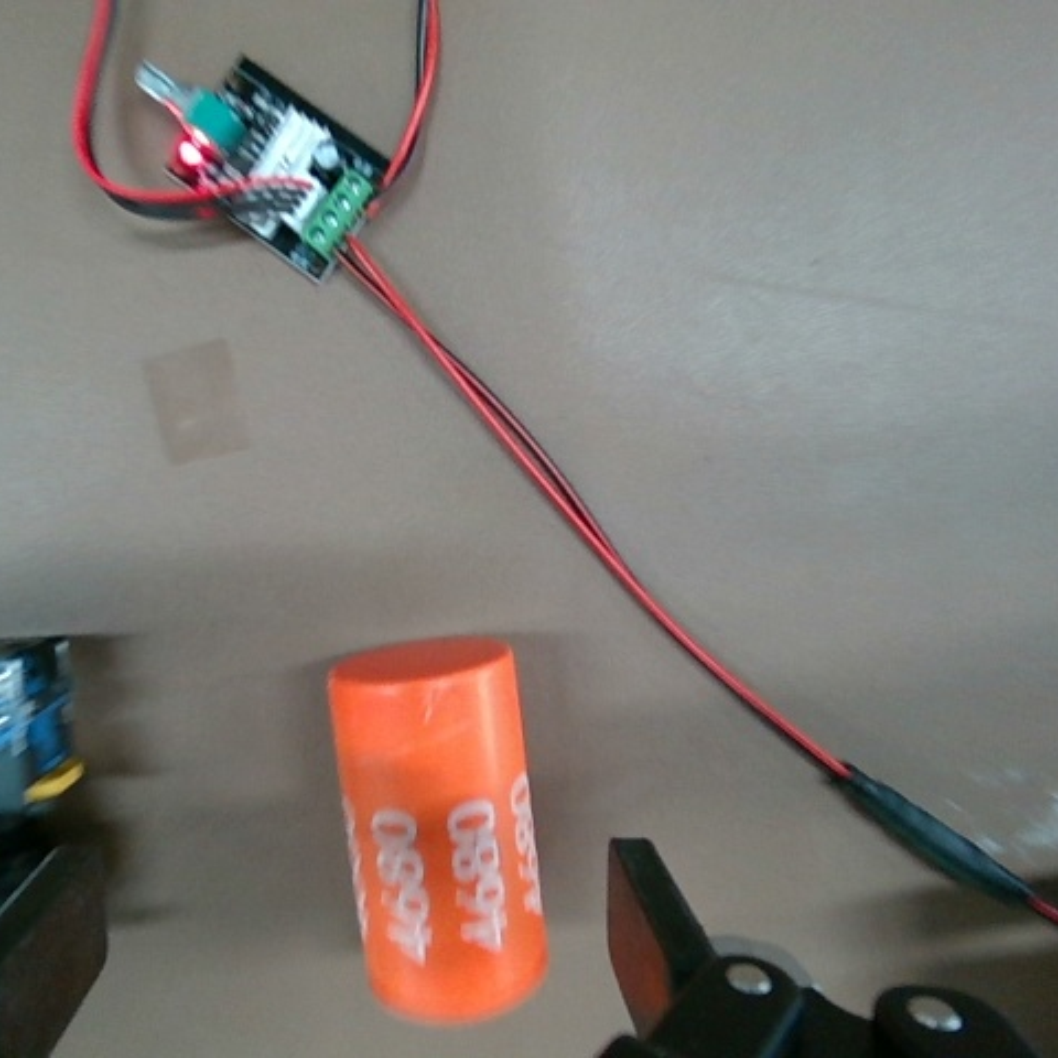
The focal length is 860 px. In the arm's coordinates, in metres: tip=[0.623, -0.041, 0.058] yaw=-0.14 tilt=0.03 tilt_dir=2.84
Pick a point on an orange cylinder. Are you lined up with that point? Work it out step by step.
Orange cylinder: pixel (439, 858)
Spot straight below the gripper: (371, 806)
Offset right in the image ≈ 0.015 m
Offset up in the image ≈ -0.011 m
Image right, in the arm's axes = (cos(yaw), sin(yaw)) = (cos(-0.14), sin(-0.14)) = (0.990, -0.140)
Image up, in the arm's axes = (-sin(yaw), cos(yaw)) = (0.140, 0.990)
Move = offset right × image right + offset up × image up = 0.015 × (0.990, -0.140) + (-0.011) × (0.140, 0.990) = (0.013, -0.013) m
Target = tip + move = (0.623, -0.041) + (0.013, -0.013) = (0.636, -0.054) m
Distance to move = √(0.013² + (-0.013)²) = 0.018 m
Lined up (within 0.02 m)? 0.018 < 0.02, so yes
